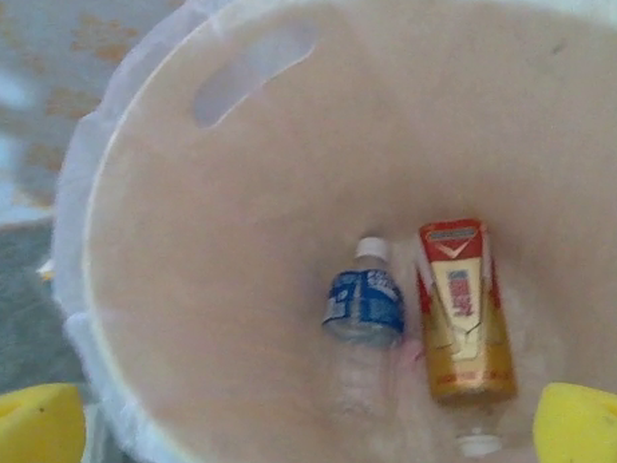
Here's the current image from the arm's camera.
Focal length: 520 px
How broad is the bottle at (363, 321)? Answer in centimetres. Approximately 6.6 cm.
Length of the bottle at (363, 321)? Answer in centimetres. Estimated 15.0 cm.
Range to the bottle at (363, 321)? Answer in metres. That's 0.414 m.
